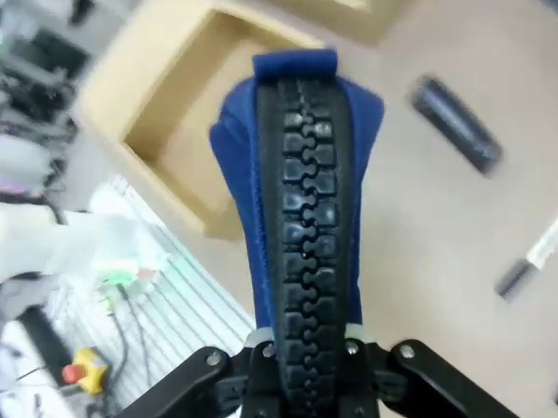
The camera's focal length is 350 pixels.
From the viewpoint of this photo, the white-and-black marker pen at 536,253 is 12 inches away.
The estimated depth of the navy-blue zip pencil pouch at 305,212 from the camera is 3 inches.
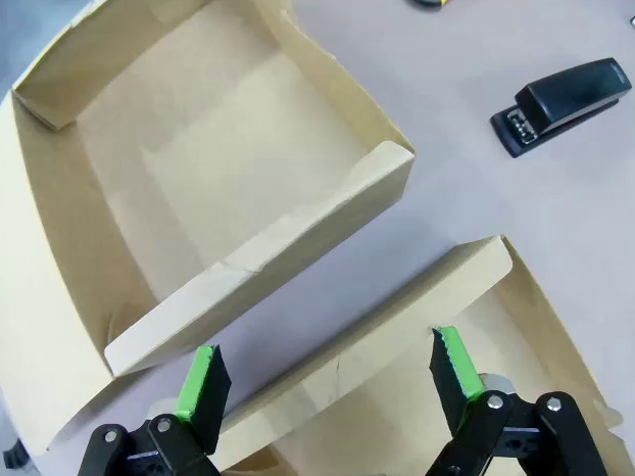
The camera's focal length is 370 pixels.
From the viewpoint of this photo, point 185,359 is 10 inches away.
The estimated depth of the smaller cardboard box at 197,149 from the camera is 10 inches.
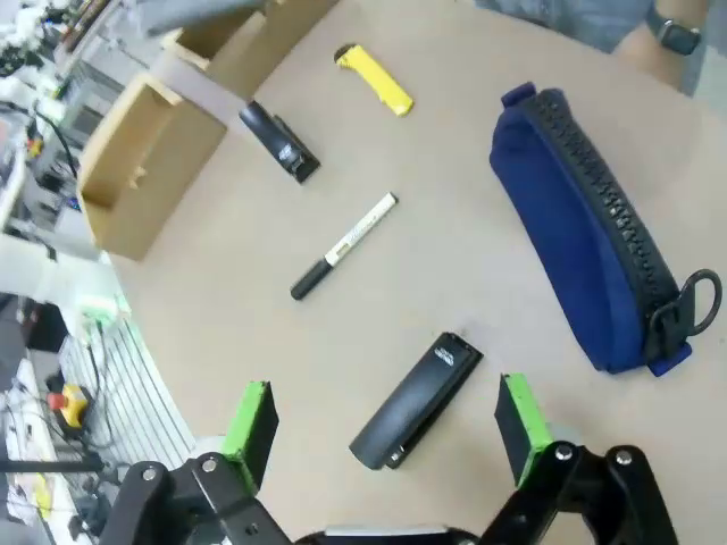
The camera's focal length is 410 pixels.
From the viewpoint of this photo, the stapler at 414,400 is 11 inches away.
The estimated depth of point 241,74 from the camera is 19 inches.
